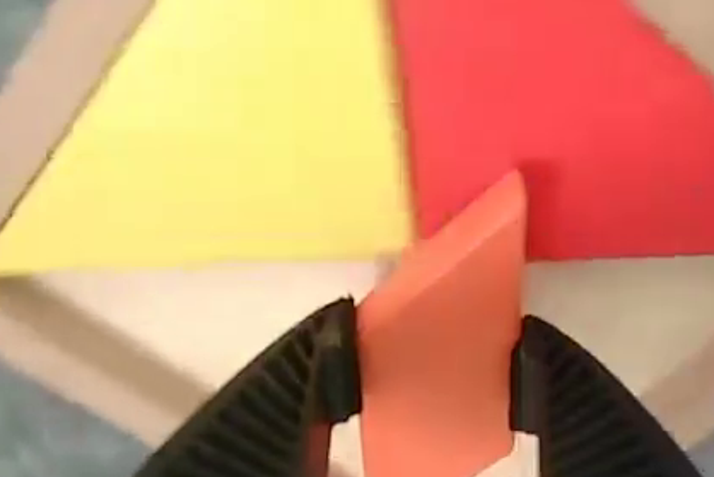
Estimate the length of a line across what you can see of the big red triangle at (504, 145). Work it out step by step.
Physical span ≈ 4.6 cm
Opposite edges: (418, 236), (635, 8)
Span in pixels = sqrt((635 - 418)^2 + (236 - 8)^2) = 315 px
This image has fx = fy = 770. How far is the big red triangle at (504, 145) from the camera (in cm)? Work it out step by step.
Distance = focal length * physical span / span in pixels = 770 * 4.6 / 315 = 11.2 cm
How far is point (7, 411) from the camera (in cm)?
15.1
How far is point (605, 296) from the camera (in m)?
0.135
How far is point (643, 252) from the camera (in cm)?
12.1
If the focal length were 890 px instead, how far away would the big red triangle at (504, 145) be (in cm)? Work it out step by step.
Distance = focal length * physical span / span in pixels = 890 * 4.6 / 315 = 13.0 cm
